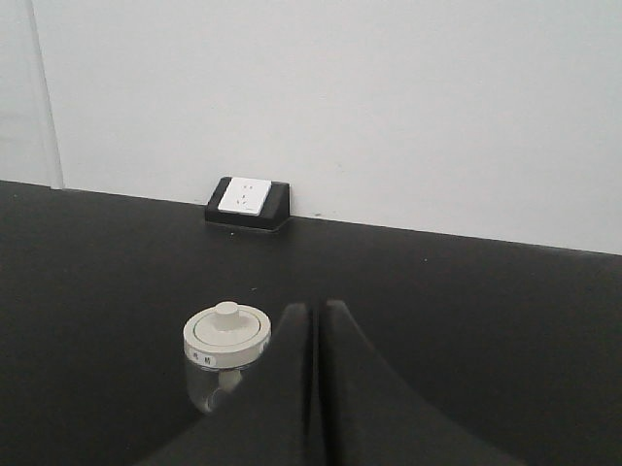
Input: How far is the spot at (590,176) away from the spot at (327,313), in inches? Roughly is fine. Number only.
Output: 32
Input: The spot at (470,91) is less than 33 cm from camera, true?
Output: No
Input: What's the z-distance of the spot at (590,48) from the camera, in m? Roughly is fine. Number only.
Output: 0.72
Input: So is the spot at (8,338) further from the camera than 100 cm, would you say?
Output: No
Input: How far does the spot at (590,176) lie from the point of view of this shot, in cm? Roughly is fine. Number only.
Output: 79
